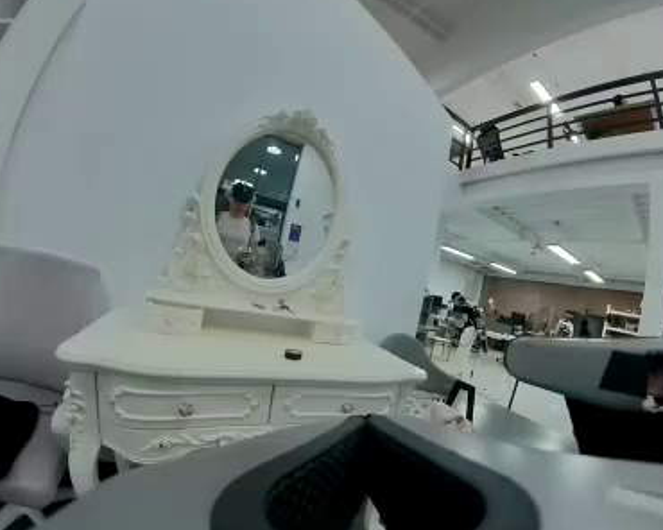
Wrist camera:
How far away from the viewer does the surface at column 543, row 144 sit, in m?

2.866 m.

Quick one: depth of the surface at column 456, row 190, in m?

3.912 m.

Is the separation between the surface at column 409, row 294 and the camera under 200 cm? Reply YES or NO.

YES.

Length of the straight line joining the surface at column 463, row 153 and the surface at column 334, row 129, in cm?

364.2 cm.

